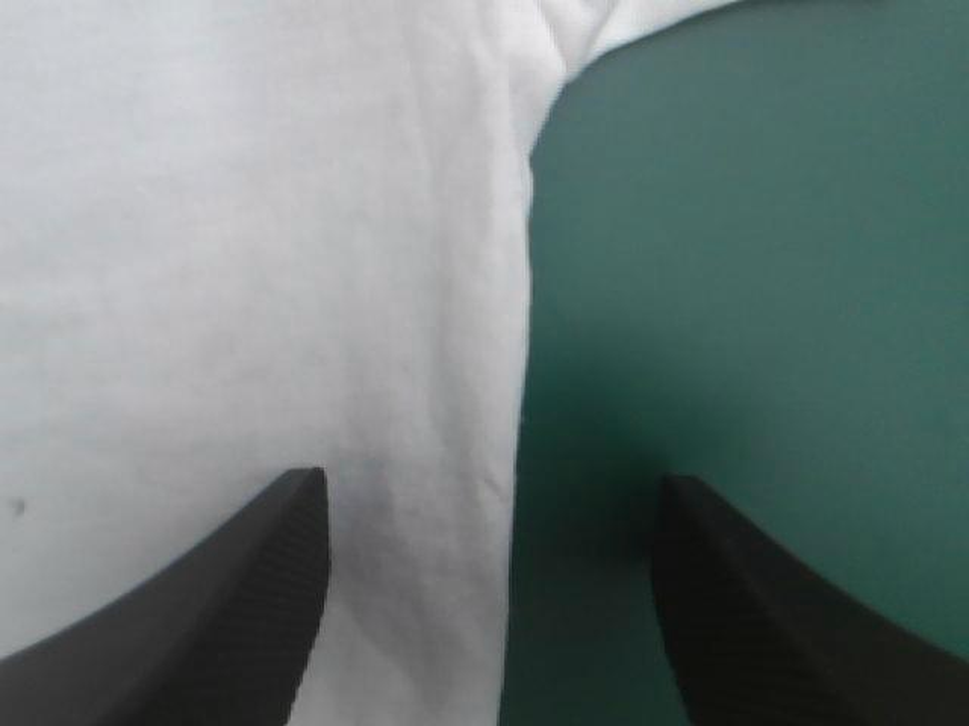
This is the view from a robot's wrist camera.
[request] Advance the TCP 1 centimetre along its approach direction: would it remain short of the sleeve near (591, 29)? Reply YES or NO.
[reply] YES.
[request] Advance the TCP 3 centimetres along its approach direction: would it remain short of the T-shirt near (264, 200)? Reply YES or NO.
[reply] NO.
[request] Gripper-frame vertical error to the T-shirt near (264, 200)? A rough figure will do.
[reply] For the arm to point straight at the T-shirt near (264, 200), its up/down shift in the gripper's own frame is 5 centimetres up.
